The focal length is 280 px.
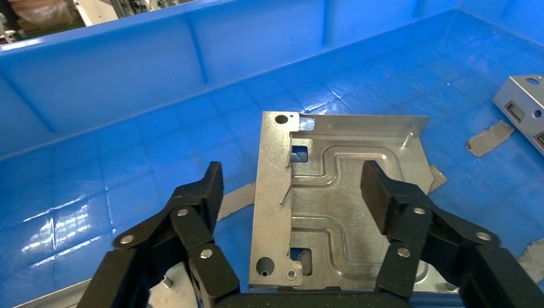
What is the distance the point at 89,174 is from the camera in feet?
0.98

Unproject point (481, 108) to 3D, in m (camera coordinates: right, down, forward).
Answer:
(0.260, -0.061, 0.345)

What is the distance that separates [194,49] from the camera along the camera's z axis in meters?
0.33

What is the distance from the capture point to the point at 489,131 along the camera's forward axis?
0.32 metres

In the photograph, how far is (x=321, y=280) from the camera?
0.681 ft

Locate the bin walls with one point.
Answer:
(127, 58)

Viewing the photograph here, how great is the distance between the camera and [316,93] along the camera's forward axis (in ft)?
1.22

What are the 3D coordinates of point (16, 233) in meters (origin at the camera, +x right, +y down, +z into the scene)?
(-0.240, 0.071, 0.259)

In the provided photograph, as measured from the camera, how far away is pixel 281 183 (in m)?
0.23

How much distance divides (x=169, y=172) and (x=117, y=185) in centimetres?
5.4

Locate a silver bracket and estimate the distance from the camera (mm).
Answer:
(333,212), 235 mm

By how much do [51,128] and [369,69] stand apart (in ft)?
1.36

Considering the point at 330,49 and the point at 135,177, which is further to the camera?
the point at 330,49

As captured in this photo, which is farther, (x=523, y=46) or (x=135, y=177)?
(x=523, y=46)

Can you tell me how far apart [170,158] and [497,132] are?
1.224 ft

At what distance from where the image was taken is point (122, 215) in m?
0.27

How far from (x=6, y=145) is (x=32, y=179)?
5.6 centimetres

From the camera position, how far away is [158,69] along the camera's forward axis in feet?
1.07
